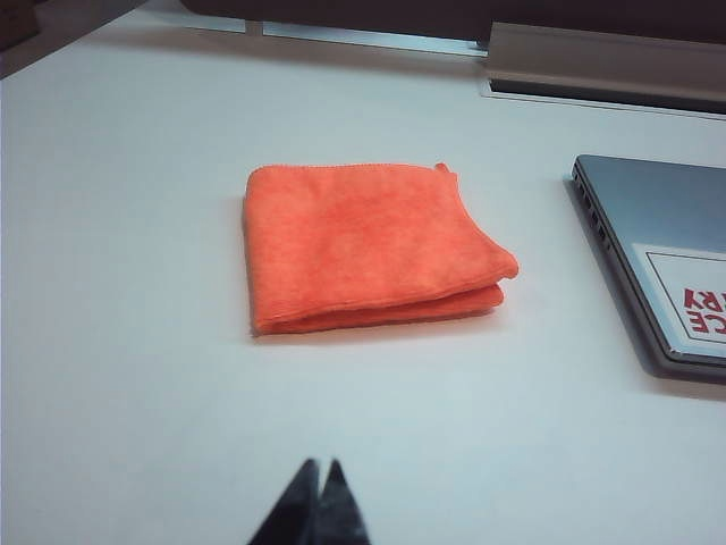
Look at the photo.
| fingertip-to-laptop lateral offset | right: 207 mm |
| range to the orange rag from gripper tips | 228 mm |
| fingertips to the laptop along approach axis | 278 mm |
